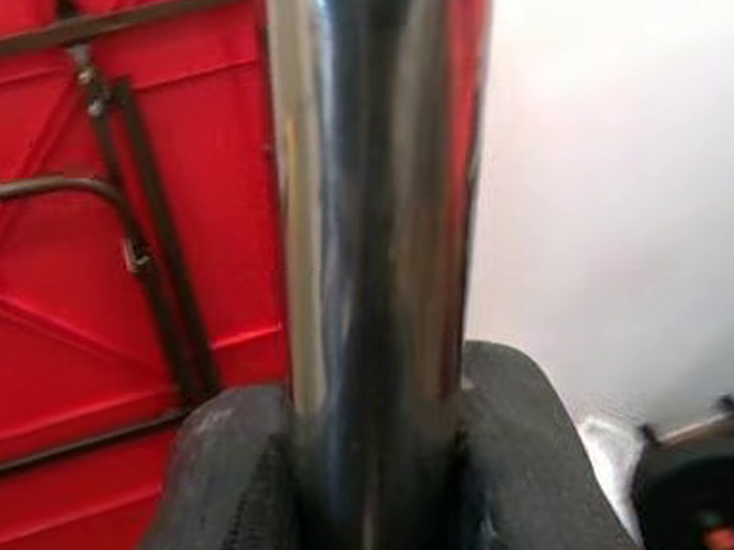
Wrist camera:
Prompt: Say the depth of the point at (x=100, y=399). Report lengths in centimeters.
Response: 79.5 centimeters.

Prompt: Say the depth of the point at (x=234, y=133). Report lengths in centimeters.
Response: 72.5 centimeters.

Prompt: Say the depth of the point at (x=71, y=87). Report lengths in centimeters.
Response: 65.9 centimeters.

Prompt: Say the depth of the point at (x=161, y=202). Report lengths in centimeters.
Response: 69.9 centimeters.

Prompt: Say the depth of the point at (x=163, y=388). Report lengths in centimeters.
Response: 80.8 centimeters.

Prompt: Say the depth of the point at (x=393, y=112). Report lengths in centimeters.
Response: 7.5 centimeters.

